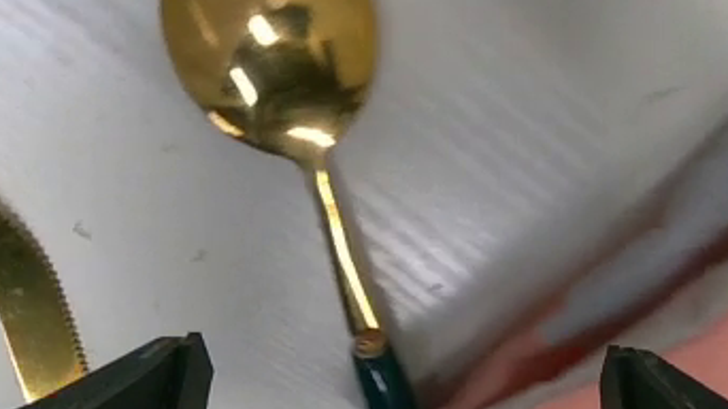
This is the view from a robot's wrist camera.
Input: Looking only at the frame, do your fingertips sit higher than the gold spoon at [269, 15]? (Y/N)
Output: N
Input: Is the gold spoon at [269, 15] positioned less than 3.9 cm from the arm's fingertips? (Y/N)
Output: N
